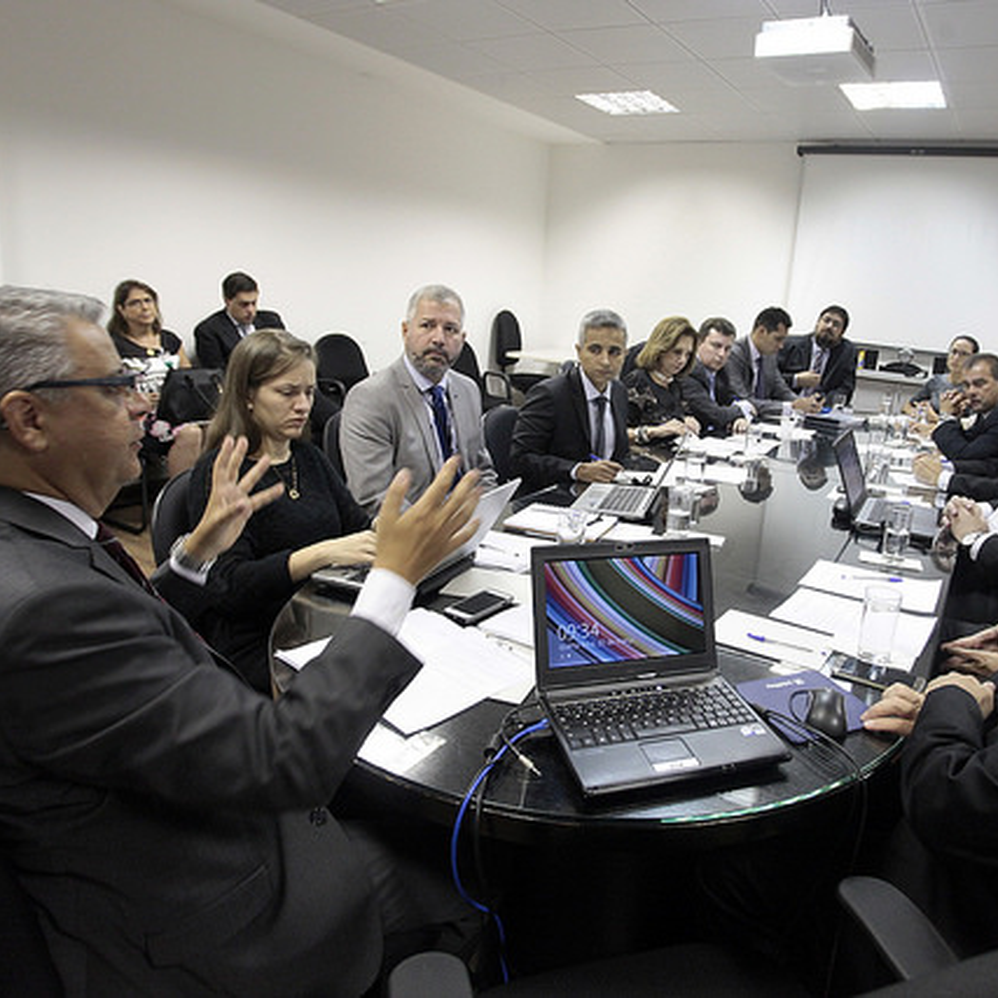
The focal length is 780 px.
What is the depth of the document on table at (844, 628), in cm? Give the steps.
Opposite edges: (772, 611), (926, 645)
Physical size: about 35.0 cm
Size in the image = sqrt((926 - 772)^2 + (645 - 611)^2) = 158 px
Depth = focal length * physical size / size in the image = 780 * 35.0 / 158 = 172.8 cm
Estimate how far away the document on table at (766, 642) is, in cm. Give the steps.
Opposite edges: (714, 624), (829, 656)
Physical size: about 24.2 cm
Size in the image = sqrt((829 - 714)^2 + (656 - 624)^2) = 119 px
Depth = focal length * physical size / size in the image = 780 * 24.2 / 119 = 158.6 cm
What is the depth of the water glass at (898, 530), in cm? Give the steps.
Opposite edges: (903, 502), (892, 558)
Physical size: about 16.7 cm
Size in the image = sqrt((903 - 892)^2 + (558 - 502)^2) = 57 px
Depth = focal length * physical size / size in the image = 780 * 16.7 / 57 = 228.5 cm
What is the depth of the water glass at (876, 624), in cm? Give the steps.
Opposite edges: (885, 583), (874, 665)
Physical size: about 17.2 cm
Size in the image = sqrt((885 - 874)^2 + (665 - 583)^2) = 83 px
Depth = focal length * physical size / size in the image = 780 * 17.2 / 83 = 161.6 cm
